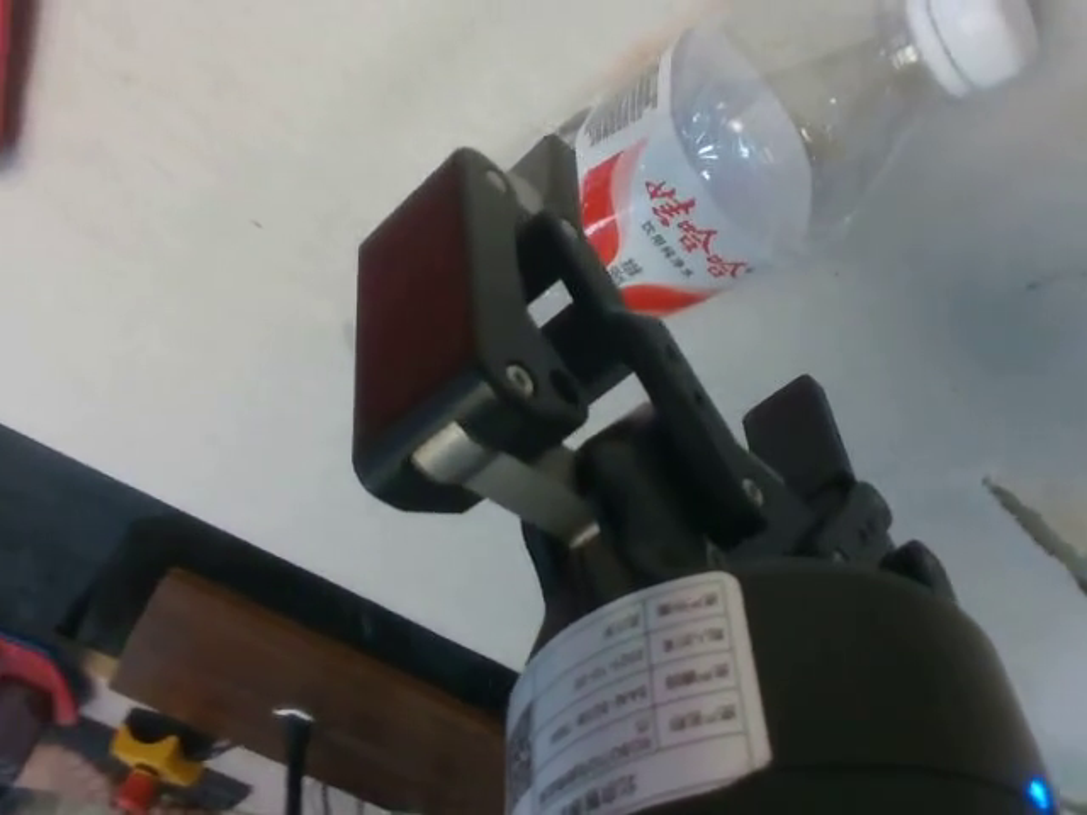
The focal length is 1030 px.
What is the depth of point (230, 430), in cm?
54.0
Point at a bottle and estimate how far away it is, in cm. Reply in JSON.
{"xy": [737, 153], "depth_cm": 25.3}
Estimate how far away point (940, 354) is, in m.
0.363
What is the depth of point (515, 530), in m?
0.540
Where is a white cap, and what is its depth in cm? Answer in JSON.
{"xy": [975, 43], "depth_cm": 22.9}
